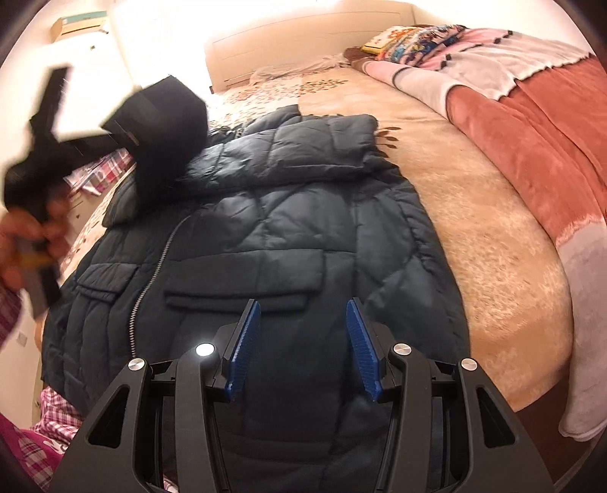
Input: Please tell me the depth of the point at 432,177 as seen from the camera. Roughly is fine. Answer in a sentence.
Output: The camera's distance to the point at 432,177 comes out to 273 millimeters.
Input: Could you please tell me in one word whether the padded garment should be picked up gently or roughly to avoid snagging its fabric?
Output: Gently
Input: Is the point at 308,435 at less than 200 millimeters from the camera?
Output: yes
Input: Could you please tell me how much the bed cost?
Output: I can't tell from the photo.
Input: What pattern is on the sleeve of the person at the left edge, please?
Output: A checked plaid pattern
